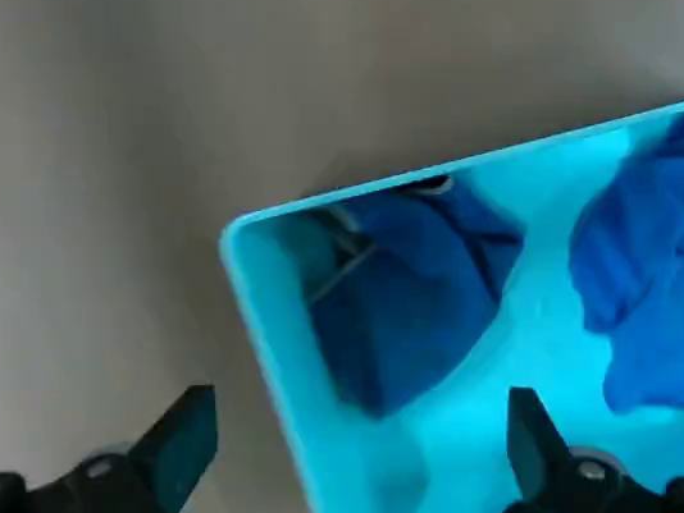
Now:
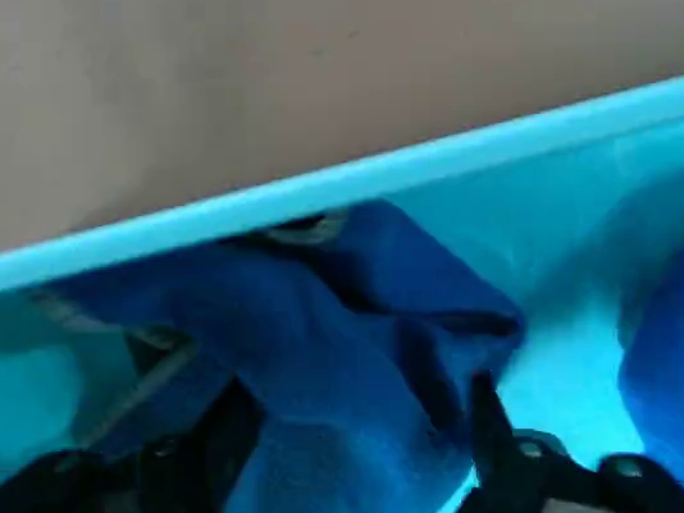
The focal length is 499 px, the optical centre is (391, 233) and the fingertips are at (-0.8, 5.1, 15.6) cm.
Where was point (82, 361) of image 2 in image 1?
[302, 261]
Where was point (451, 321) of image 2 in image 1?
[488, 239]
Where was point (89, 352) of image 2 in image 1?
[306, 256]
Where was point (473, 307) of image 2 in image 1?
[499, 231]
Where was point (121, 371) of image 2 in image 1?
[328, 268]
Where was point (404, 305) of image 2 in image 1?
[468, 230]
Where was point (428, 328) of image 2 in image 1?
[480, 240]
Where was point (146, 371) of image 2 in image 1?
[343, 263]
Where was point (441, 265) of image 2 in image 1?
[484, 212]
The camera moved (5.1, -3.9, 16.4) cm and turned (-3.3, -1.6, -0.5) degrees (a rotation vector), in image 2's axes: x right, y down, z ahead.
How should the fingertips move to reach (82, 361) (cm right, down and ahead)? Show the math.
In image 1: (302, 261)
Lens distortion: small
Corrected for the turn = (302, 261) rotated by (3.3, 1.6, 0.5) degrees = (316, 231)
Parallax in x = 316 - 82 = 234 px
Pixels from centre = 316 - 391 = -75 px
Depth = (focal length * move right - pixels from centre * move ahead) / parallax = (499 * 5.1 - (-75) * 16.4) / 234 = (2544.9 - (-1230)) / 234 = 3774.9 / 234 = 16.1 cm
Right of the camera = (x - centre x) * depth / focal length = (82 - 391) * 16.1 / 499 = -10.0 cm
Down from the camera = (y - centre y) * depth / focal length = (361 - 233) * 16.1 / 499 = 4.1 cm
Offset = (right, down, depth) - fingertips = (-10.0, 4.1, 16.1) - (-0.8, 5.1, 15.6) = (-9.2, -1.0, 0.5) cm
Would the fingertips close on that exact spot? no
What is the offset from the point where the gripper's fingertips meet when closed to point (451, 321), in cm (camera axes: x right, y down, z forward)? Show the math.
In image 1: (488, 239)
Lens distortion: small
Corrected for the turn = (488, 239) rotated by (3.3, 1.6, 0.5) degrees = (503, 211)
Parallax in y = 211 - 321 = -110 px
Pixels from centre = 211 - 233 = -22 px
Depth = (focal length * move down - pixels from centre * move ahead) / parallax = (499 * (-3.9) - (-22) * 16.4) / (-110) = (-1946.1 - (-360.8)) / (-110) = -1585.3 / (-110) = 14.4 cm
Right of the camera = (x - centre x) * depth / focal length = (451 - 391) * 14.4 / 499 = 1.7 cm
Down from the camera = (y - centre y) * depth / focal length = (321 - 233) * 14.4 / 499 = 2.5 cm
Offset = (right, down, depth) - fingertips = (1.7, 2.5, 14.4) - (-0.8, 5.1, 15.6) = (2.5, -2.6, -1.2) cm
Would the fingertips close on that exact spot? no
